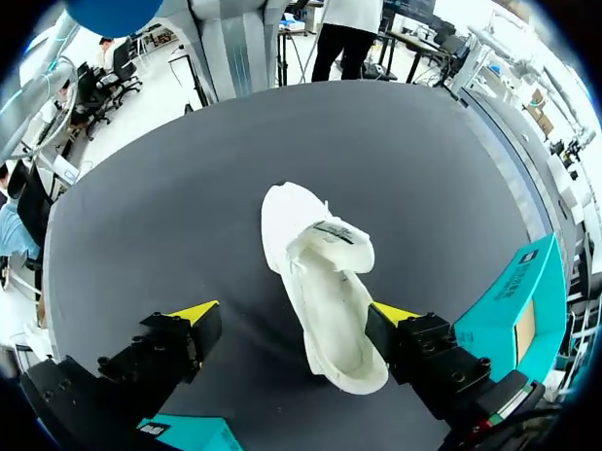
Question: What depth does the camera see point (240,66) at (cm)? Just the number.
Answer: 55.8

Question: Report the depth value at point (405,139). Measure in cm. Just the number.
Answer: 40.4

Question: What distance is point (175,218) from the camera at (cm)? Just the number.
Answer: 31.5

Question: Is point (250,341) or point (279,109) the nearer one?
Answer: point (250,341)

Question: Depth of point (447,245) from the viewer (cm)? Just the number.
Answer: 31.2

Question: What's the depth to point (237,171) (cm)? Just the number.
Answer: 35.1

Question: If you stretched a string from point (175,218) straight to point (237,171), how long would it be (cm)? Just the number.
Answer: 14.1

